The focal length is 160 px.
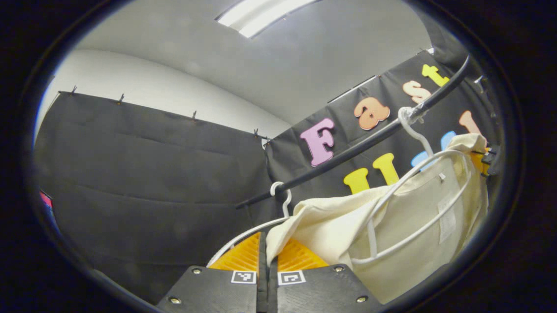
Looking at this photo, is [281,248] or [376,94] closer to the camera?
[281,248]

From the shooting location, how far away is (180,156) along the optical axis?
2.561ft

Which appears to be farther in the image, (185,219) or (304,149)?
(304,149)

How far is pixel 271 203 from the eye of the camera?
0.98 metres

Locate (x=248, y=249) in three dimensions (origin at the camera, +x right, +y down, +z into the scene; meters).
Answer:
(-0.021, 0.081, 0.099)

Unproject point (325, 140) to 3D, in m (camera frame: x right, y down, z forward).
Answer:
(0.338, -0.124, 1.092)

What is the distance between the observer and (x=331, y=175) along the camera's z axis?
929 millimetres

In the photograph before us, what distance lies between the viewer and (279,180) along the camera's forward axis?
122.1 cm

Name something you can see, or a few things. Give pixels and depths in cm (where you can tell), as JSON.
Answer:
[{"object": "black rail", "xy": [361, 144], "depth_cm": 23.8}, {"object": "cream shirt", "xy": [395, 238]}, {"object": "white hanger", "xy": [410, 203]}]

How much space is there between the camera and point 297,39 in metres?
1.54

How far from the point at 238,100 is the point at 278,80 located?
2.365ft

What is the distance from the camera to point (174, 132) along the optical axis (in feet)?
2.76

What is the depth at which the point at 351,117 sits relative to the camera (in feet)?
3.28

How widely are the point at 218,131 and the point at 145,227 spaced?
0.97m

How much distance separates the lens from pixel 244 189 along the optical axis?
97.3 cm

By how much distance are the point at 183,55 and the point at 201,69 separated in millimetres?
379

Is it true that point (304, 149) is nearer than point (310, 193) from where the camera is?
No

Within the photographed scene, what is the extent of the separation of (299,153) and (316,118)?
0.36 meters
